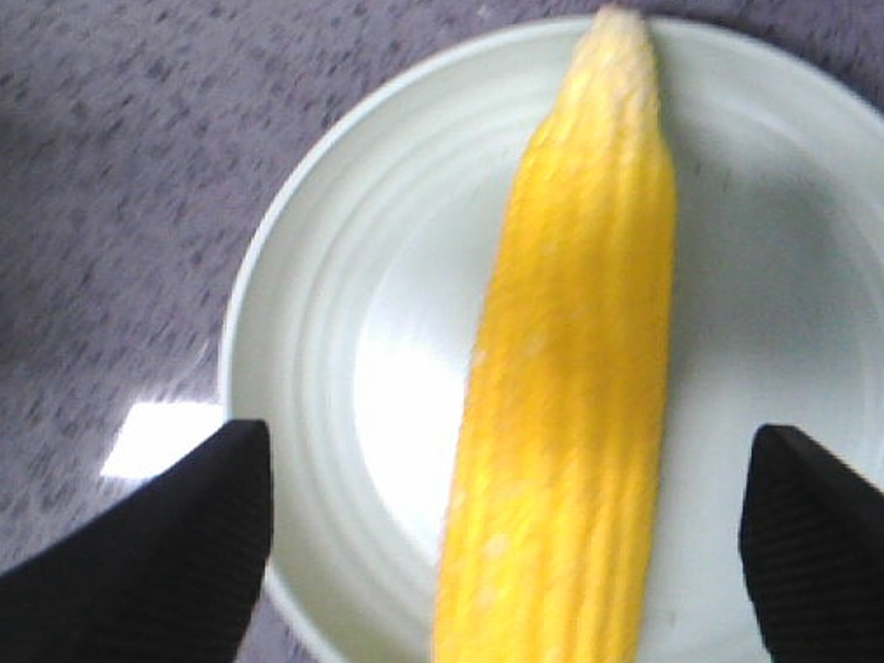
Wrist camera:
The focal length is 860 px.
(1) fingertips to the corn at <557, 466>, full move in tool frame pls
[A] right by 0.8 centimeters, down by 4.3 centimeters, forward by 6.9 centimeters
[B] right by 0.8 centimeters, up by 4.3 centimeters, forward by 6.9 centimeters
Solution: [A] right by 0.8 centimeters, down by 4.3 centimeters, forward by 6.9 centimeters
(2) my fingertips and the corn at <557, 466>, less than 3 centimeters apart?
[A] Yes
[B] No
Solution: [B] No
